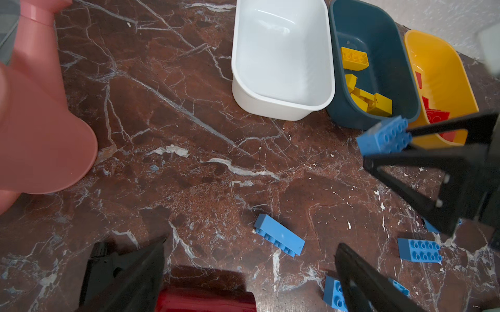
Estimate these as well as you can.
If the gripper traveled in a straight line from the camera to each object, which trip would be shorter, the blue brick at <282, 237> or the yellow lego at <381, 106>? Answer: The blue brick
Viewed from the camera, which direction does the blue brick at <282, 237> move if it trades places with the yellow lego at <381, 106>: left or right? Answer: Right
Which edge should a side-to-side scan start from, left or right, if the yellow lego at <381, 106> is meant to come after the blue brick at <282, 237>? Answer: Left
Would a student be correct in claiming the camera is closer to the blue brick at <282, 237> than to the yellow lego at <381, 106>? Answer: Yes
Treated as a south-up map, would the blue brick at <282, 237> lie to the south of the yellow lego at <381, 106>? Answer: No
